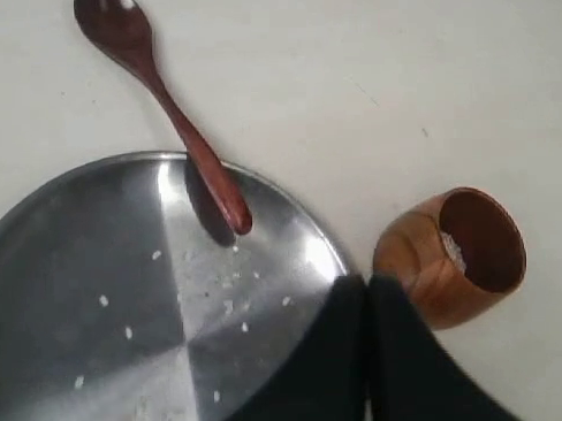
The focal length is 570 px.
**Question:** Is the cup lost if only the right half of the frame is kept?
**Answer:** no

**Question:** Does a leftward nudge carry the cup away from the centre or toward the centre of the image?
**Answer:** toward the centre

